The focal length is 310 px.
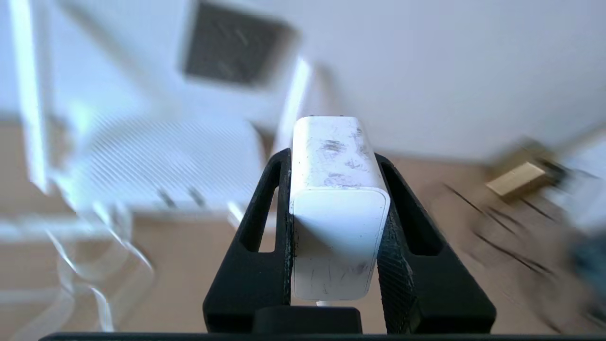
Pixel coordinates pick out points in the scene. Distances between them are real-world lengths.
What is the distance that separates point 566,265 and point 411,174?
0.400 m

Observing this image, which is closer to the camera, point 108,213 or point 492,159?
point 108,213

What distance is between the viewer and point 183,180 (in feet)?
1.098

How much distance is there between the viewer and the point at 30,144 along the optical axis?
0.318m

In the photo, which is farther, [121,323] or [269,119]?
[269,119]

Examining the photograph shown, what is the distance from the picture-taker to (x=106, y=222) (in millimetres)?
303

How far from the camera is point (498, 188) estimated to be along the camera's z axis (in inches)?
26.14

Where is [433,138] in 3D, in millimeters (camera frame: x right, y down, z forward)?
(247, -71, 574)

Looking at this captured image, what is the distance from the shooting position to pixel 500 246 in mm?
565

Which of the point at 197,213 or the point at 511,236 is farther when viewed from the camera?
the point at 511,236

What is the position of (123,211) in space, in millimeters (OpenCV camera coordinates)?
(-178, 36, 309)

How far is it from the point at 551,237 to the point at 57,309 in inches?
33.45

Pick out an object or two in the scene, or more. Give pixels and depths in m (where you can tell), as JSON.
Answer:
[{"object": "wall socket", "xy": [236, 50], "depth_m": 0.310}, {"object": "adapter", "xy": [339, 203]}]

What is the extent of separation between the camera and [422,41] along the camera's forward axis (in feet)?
1.203

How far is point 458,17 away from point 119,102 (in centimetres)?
39.0

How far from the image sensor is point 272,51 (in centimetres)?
32.2

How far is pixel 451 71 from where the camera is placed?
1.404ft

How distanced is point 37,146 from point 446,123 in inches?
22.08
